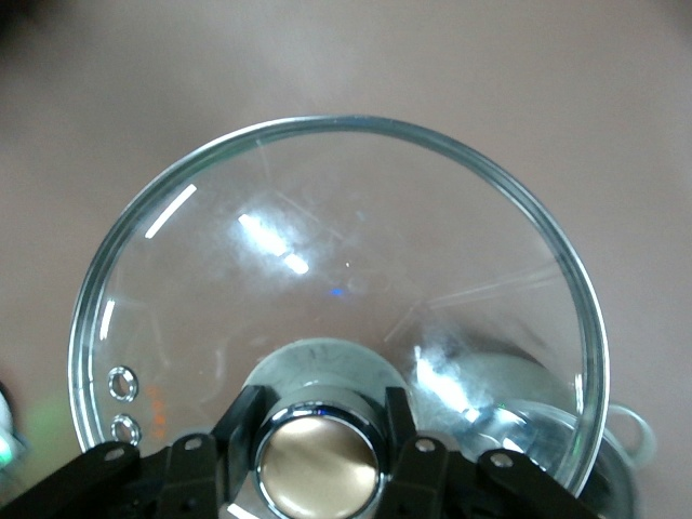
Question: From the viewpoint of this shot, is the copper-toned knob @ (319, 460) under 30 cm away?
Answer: yes

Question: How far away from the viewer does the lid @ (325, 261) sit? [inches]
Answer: 8.8 in

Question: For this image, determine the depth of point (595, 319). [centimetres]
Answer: 17.8 cm

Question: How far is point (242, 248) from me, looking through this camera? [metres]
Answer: 0.199 m

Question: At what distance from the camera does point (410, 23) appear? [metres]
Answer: 0.463 m

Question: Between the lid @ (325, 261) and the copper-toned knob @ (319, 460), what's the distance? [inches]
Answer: 4.4 in

